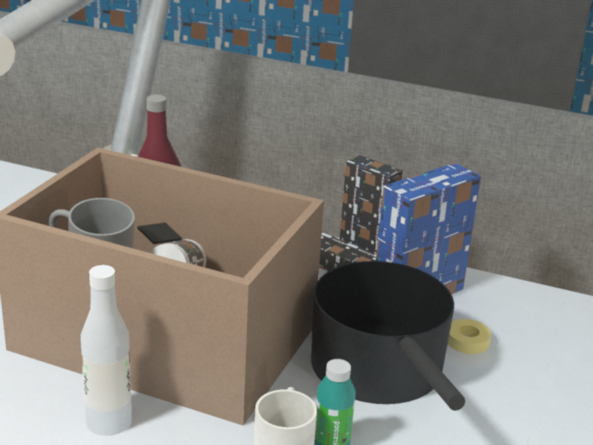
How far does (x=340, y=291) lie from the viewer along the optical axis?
4.861ft

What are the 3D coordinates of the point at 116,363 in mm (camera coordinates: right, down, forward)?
(-225, 175, 1227)

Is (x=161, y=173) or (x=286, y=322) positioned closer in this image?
(x=286, y=322)

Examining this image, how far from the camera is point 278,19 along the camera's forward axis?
3871 mm

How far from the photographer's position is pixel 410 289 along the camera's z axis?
1484mm

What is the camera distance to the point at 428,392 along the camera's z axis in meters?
1.39

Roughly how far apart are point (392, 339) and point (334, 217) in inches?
28.31

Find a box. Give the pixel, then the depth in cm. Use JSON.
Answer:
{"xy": [365, 200], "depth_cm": 166.1}

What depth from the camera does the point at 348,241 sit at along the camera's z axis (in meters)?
1.72

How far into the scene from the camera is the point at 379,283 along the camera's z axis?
1.50 metres

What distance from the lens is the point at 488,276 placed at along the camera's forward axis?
1685 mm

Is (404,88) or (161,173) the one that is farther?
(404,88)

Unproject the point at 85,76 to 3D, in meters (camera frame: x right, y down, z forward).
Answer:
(-0.445, -0.309, 2.074)

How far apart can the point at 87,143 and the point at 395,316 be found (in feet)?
3.07

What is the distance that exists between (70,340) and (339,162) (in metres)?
0.76

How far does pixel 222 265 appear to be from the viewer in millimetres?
1523

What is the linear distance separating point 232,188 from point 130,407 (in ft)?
1.18
